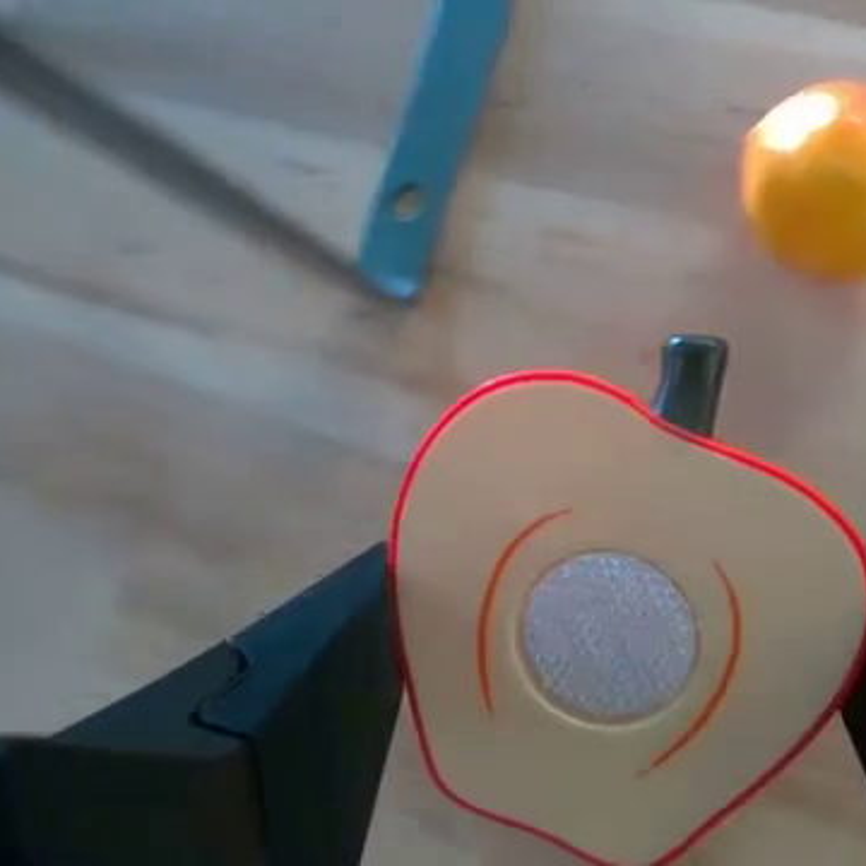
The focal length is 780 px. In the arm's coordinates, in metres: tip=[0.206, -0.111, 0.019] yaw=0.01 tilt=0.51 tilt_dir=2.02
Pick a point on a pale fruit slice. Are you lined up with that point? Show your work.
Pale fruit slice: pixel (564, 484)
Where the gripper would land: (624, 565)
Gap right in the picture: about -0.004 m
Gap up in the picture: about 0.010 m
Picture right, in the arm's axes = (cos(yaw), sin(yaw)) = (cos(0.01), sin(0.01)) = (1.000, 0.010)
Picture up, in the arm's axes = (-sin(yaw), cos(yaw)) = (-0.010, 1.000)
Move = gap right * picture right + gap up * picture up = -0.004 * (1.000, 0.010) + 0.010 * (-0.010, 1.000) = (-0.004, 0.010) m
Target = tip + move = (0.206, -0.111) + (-0.004, 0.010) = (0.202, -0.101) m
Length of the move = sqrt((-0.004)^2 + 0.010^2) = 0.011 m
Lined up (within 0.02 m)? 0.011 < 0.02, so yes
